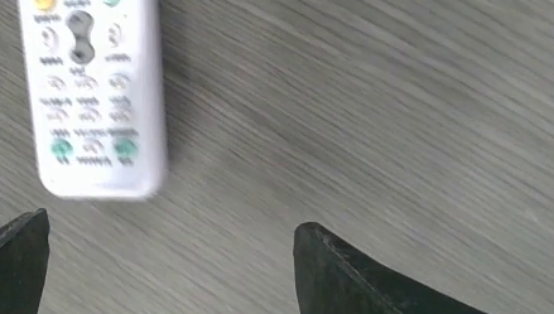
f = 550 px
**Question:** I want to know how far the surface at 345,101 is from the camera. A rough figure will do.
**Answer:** About 8 inches

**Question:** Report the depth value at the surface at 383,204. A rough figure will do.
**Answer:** About 8 inches

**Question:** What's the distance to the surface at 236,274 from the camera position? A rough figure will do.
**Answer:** About 9 inches

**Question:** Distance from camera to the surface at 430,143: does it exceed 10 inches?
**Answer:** No

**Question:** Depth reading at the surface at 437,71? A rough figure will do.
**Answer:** About 8 inches

